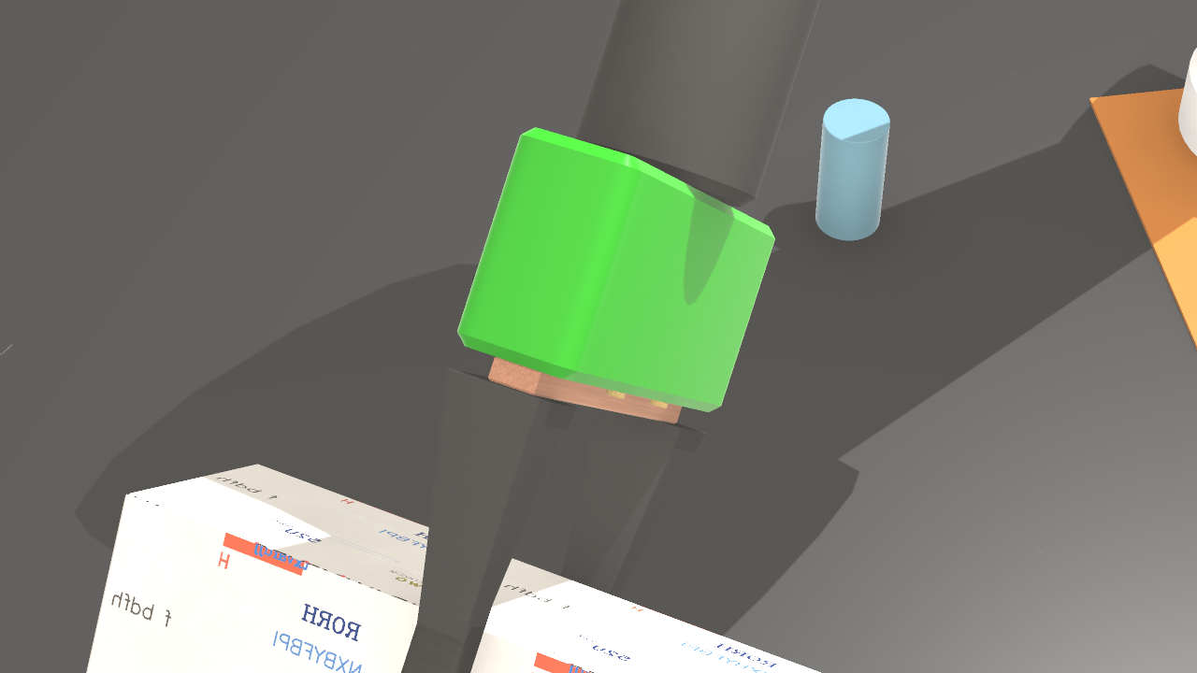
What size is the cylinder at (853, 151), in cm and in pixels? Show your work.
True span ≈ 5.8 cm
Edges: (845, 240), (858, 99)
Span in the image = √((858 - 845)² + (240 - 99)²) = 142 px
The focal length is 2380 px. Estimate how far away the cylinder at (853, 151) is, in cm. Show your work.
Distance from the camera = focal length · true span / span in the image = 2380 · 5.8 / 142 = 97.2 cm
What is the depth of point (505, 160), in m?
0.98
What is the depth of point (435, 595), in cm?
56.7
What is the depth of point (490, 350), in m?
0.56
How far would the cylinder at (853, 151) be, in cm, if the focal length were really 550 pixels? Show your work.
Distance from the camera = focal length · true span / span in the image = 550 · 5.8 / 142 = 22.5 cm
